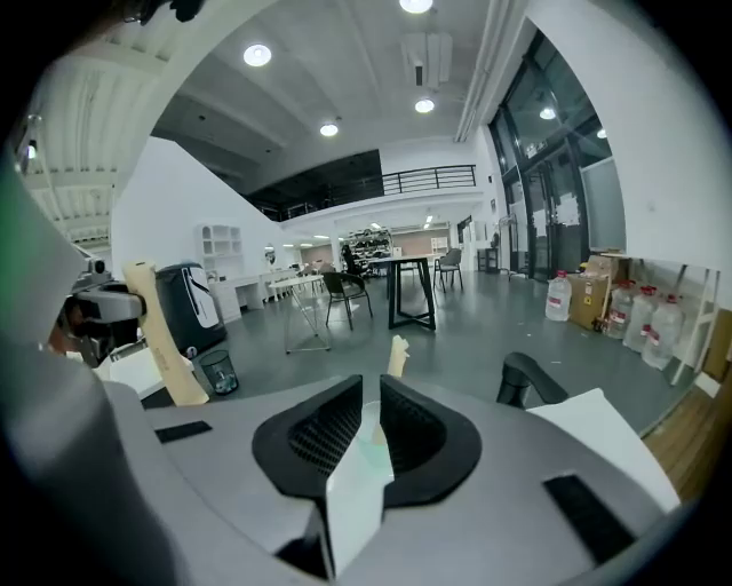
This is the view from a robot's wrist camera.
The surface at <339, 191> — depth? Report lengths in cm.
652.2
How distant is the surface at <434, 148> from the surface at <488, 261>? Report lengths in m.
4.443
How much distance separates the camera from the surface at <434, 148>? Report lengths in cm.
496.6
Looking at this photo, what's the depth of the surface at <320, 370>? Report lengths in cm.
124.8
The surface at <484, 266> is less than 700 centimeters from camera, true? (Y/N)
Y.
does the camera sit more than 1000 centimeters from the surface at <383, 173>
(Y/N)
N.
